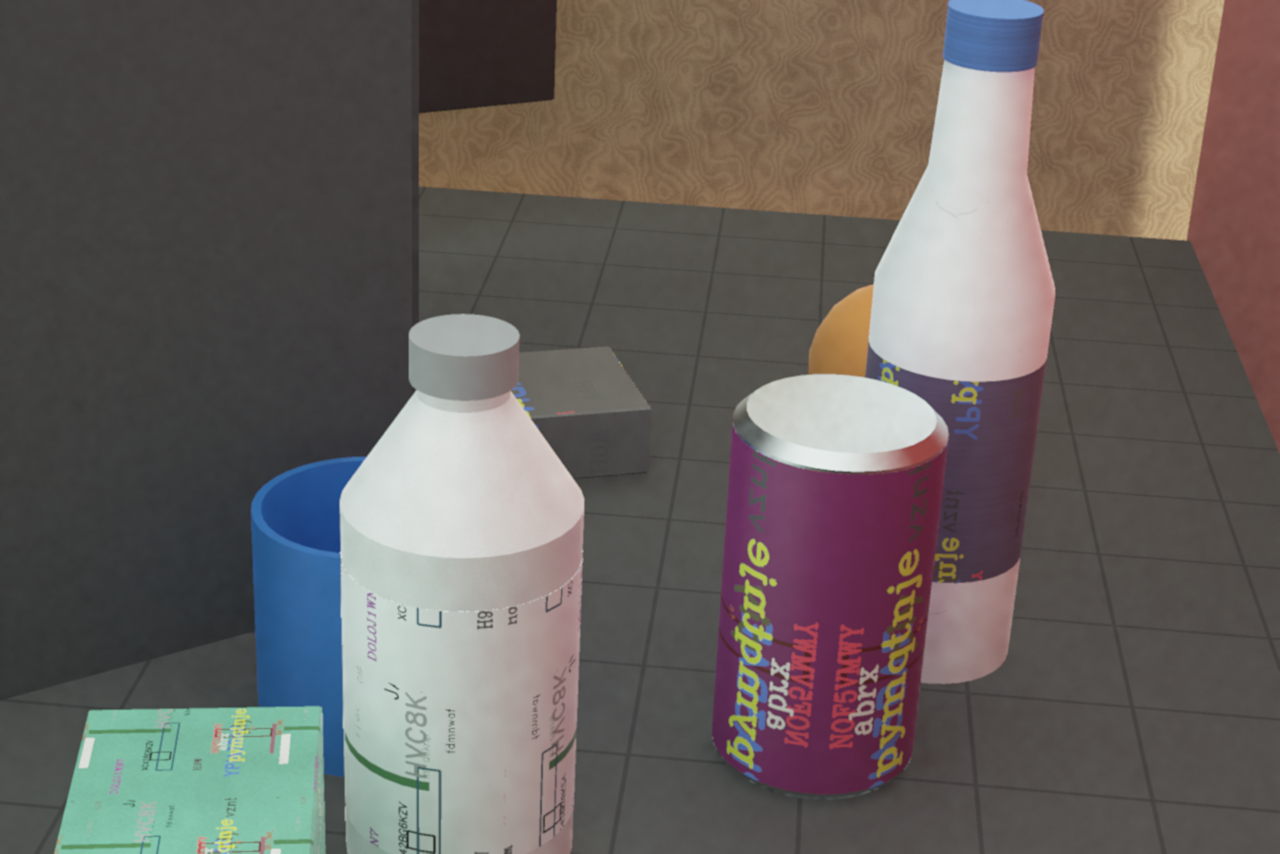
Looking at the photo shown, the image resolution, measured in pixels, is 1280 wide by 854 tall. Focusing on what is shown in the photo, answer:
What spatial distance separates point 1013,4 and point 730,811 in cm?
27.0

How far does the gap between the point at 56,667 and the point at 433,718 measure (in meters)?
0.186

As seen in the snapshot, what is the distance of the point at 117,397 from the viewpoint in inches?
27.33

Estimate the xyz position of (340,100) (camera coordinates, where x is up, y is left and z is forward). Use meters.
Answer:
(0.107, 0.098, 0.699)

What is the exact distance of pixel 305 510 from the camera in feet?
2.317

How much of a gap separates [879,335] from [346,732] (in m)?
0.222

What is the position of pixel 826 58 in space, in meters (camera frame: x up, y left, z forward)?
(0.207, -0.105, 1.203)

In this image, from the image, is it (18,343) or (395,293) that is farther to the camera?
(395,293)

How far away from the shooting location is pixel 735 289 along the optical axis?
108.6 centimetres

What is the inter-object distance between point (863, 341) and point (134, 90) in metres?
0.334

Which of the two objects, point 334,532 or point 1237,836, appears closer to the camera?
point 1237,836

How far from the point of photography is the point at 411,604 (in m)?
0.582

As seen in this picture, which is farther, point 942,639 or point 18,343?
point 942,639

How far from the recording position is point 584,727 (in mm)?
712

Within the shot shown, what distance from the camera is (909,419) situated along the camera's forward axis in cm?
65.2

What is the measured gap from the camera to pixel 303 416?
0.737 meters

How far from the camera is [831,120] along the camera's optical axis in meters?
1.217
